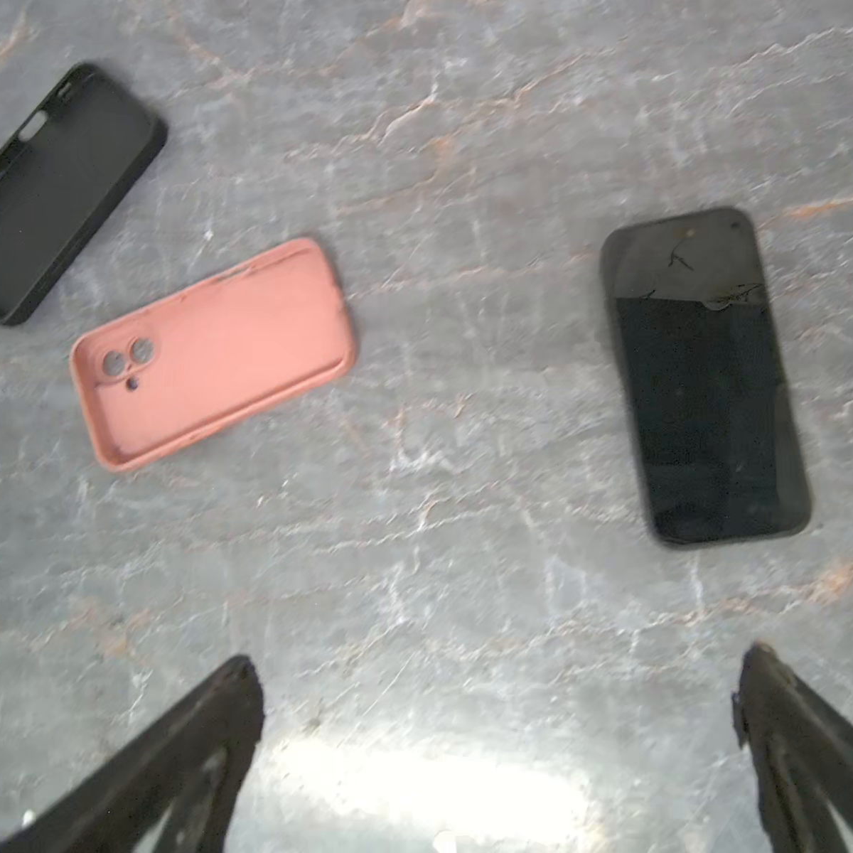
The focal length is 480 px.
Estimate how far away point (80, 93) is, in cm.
29.5
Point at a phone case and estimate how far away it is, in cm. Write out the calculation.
Position in the image: (240, 342)
Opposite edges: (83, 413), (341, 296)
Span in pixels = √((341 − 83)² + (413 − 296)²) = 283 px
Actual span ≈ 15.5 cm
Depth = focal length × actual span ÷ span in pixels = 480 × 15.5 ÷ 283 = 26.3 cm
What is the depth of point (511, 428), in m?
0.246
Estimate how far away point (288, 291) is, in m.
0.265
